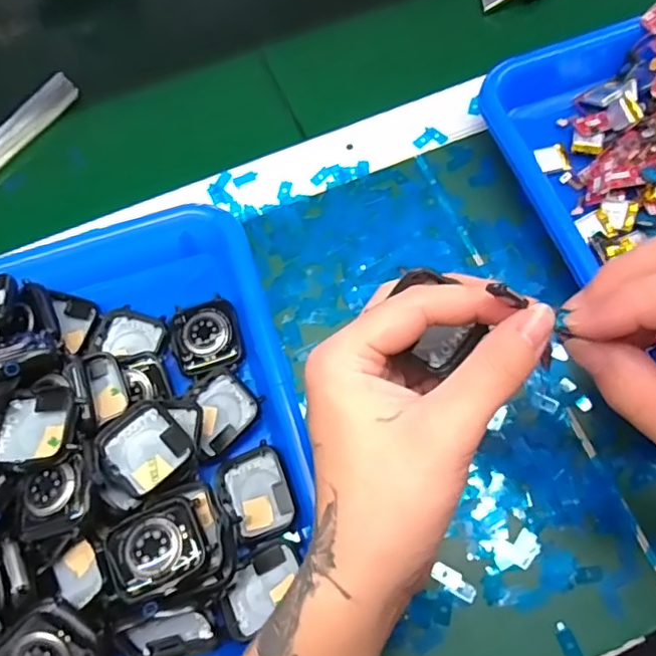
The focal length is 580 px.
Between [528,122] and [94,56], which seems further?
[94,56]

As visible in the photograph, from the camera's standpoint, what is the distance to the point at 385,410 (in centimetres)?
20.3

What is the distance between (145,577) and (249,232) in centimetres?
20.6

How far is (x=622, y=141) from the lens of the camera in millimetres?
352

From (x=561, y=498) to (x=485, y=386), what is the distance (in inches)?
5.43

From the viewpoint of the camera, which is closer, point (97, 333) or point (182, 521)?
point (182, 521)

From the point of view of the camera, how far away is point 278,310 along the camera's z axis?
1.132 feet

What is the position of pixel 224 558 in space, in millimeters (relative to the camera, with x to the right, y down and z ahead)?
(-47, 105, 262)

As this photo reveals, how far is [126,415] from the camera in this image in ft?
0.977

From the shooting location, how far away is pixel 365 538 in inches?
7.58

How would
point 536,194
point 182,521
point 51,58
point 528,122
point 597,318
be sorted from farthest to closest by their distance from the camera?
1. point 51,58
2. point 528,122
3. point 536,194
4. point 182,521
5. point 597,318

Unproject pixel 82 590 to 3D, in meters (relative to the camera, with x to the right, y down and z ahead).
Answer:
(-0.114, 0.123, 0.274)

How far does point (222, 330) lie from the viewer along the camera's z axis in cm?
32.9

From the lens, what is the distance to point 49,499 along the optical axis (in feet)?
0.873

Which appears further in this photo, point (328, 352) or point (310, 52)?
point (310, 52)

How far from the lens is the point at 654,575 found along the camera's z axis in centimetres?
27.3

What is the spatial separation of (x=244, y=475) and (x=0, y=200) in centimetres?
38.2

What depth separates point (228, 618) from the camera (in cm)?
27.0

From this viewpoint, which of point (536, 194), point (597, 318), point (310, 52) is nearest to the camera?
point (597, 318)

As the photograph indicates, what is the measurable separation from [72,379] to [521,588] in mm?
246

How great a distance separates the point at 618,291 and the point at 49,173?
544mm

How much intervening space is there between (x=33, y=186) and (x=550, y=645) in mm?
554

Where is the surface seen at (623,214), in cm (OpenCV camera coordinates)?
(17.3, -6.6, 33.1)
